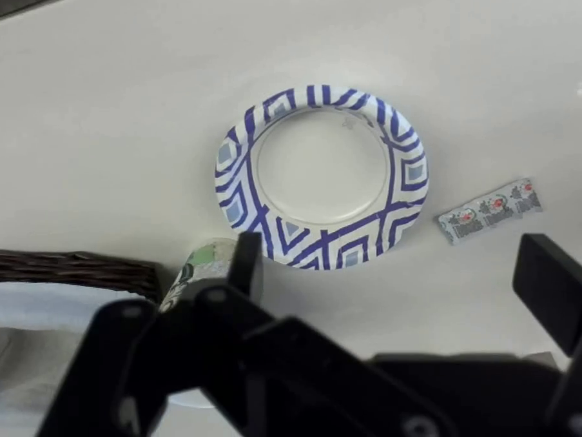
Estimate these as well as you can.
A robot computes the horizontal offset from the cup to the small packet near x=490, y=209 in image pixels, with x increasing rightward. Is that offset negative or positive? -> Positive
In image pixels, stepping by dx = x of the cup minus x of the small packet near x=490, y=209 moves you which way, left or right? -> Left
